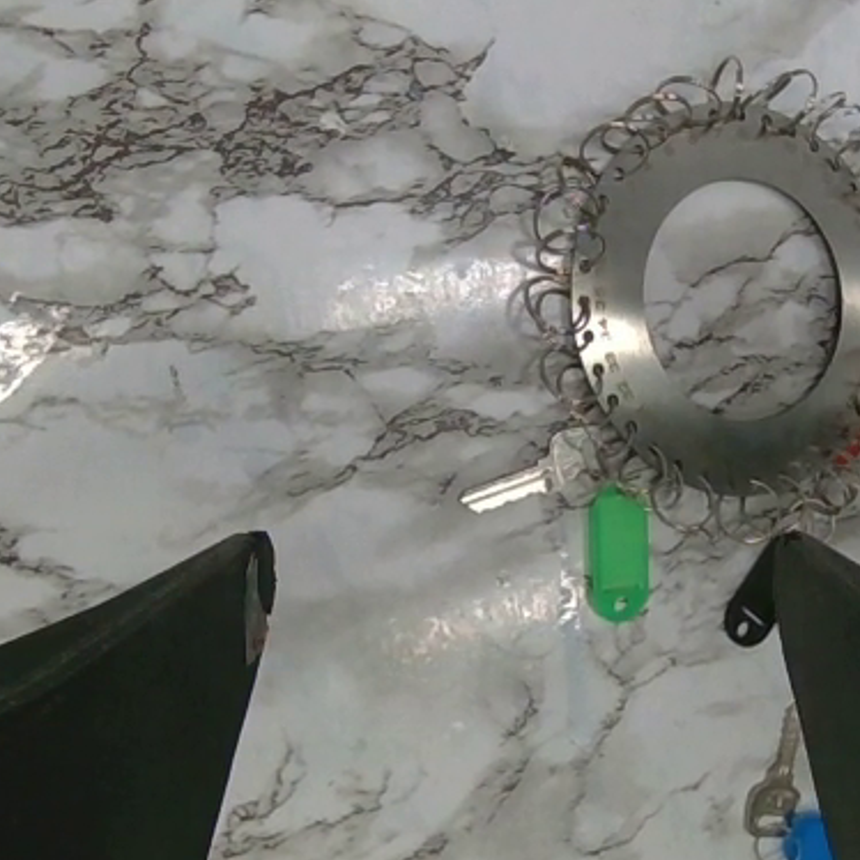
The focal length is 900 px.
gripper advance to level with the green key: 9.5 centimeters
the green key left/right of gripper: right
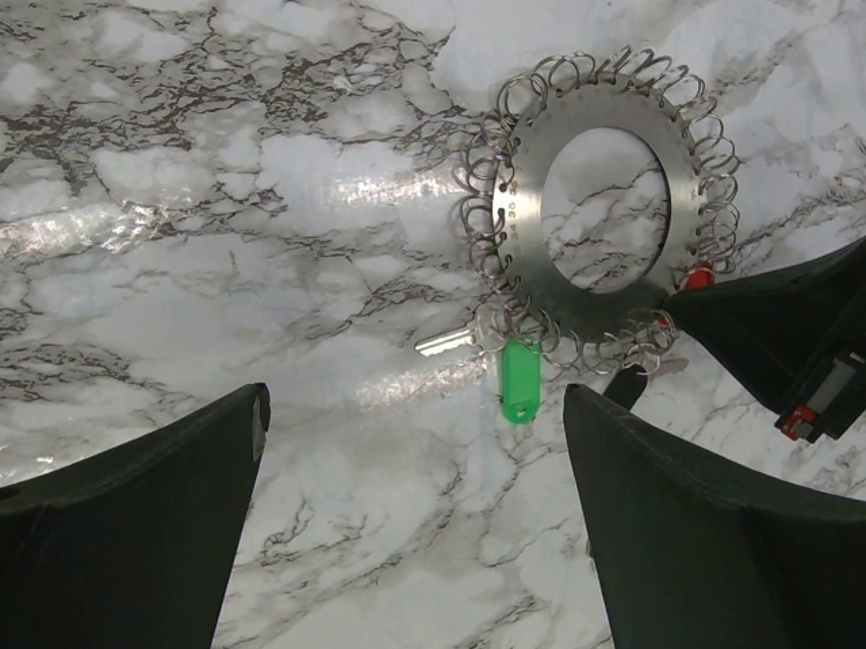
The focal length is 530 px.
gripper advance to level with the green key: 8.2 centimeters
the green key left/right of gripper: right
